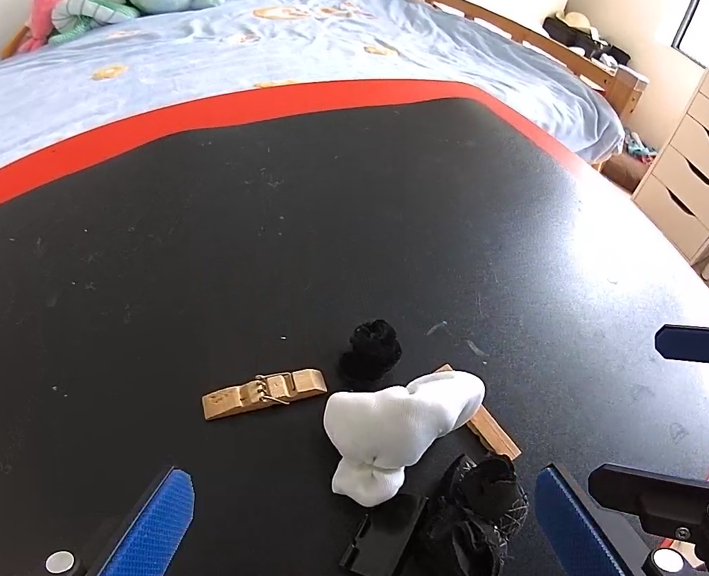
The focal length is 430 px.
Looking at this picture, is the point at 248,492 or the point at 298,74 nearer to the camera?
the point at 248,492

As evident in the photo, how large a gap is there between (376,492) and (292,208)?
0.653 ft

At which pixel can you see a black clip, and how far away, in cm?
[383, 541], 14.6 cm

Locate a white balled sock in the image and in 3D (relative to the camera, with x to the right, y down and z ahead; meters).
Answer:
[394,427], at (0.014, 0.050, 0.146)

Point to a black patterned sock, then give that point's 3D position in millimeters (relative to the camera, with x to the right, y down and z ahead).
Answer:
[480,527], at (48, 89, 137)

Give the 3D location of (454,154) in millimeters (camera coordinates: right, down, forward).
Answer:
(90, -126, 374)

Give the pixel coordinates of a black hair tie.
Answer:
(371, 349)

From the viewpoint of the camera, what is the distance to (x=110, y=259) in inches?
9.44

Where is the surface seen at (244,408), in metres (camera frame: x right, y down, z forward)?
(-0.051, 0.054, 0.184)

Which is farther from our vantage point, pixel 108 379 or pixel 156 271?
pixel 156 271

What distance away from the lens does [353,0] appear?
3.736 ft

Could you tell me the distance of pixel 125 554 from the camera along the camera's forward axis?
65mm

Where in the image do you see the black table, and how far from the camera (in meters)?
(152, 247), 0.249 meters

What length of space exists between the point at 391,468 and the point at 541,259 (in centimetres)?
20.9

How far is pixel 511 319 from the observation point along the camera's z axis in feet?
0.819

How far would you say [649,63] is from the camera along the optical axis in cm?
151.2

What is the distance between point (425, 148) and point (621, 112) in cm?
73.0

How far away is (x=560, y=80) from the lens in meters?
0.815

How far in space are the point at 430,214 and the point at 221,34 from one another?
781 mm

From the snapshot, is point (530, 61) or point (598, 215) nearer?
point (598, 215)

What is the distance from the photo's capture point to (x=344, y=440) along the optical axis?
0.154 metres

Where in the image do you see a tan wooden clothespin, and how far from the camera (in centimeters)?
(263, 394), 18.6 centimeters

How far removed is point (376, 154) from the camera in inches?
13.82
